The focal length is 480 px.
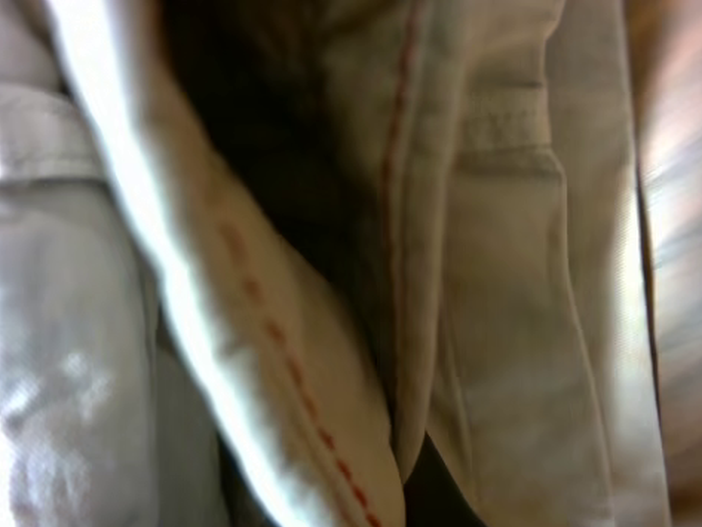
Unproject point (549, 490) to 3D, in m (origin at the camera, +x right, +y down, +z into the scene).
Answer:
(0.044, 0.051, 0.105)

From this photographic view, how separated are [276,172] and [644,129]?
0.080 meters

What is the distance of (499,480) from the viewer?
10.7 cm

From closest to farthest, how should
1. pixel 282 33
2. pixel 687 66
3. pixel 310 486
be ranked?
pixel 310 486 → pixel 687 66 → pixel 282 33

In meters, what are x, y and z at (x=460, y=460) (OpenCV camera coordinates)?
(0.025, 0.045, 0.108)

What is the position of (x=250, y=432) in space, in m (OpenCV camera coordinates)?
(-0.013, 0.022, 0.064)

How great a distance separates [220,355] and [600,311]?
0.080m

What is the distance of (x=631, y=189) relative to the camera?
0.322 feet

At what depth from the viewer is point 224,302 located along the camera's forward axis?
0.222ft

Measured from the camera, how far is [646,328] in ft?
0.317

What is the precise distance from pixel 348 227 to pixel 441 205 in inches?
0.83

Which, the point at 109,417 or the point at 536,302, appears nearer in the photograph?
the point at 109,417

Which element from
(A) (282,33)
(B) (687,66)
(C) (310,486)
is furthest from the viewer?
(A) (282,33)

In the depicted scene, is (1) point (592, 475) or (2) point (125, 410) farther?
(1) point (592, 475)

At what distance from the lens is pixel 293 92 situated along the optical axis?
0.368 ft

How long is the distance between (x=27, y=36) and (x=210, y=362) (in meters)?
0.057

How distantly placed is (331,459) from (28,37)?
77mm

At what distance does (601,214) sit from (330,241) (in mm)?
59

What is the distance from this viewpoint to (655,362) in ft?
0.318

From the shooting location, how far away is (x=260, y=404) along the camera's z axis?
65 millimetres

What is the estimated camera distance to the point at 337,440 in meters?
0.069

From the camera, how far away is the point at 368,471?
6.9 cm

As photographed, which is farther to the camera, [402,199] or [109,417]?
[402,199]
